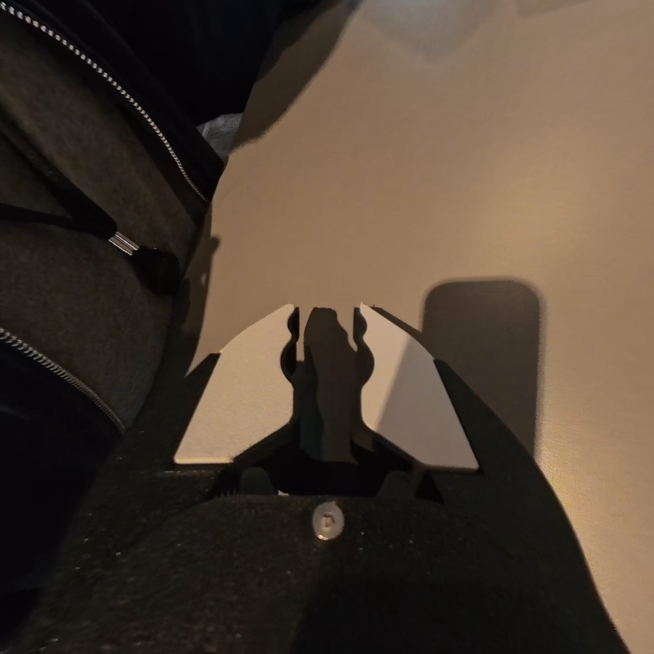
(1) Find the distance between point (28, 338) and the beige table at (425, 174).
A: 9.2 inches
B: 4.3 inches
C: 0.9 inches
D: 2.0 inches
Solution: A
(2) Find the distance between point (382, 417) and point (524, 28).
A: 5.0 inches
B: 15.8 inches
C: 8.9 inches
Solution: C
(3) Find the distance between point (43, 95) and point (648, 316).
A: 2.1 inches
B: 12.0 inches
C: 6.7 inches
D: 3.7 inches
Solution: B
